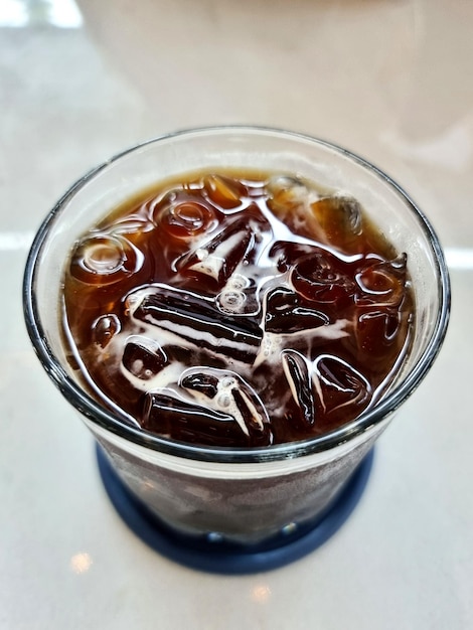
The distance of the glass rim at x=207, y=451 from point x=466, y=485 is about 0.094 metres.
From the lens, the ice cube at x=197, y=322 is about 0.225 metres away.
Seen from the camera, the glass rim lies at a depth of 0.193 metres.
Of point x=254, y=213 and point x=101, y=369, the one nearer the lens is point x=101, y=369.
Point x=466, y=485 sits 0.260 metres from the camera.
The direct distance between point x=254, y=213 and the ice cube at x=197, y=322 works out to 0.043 metres.
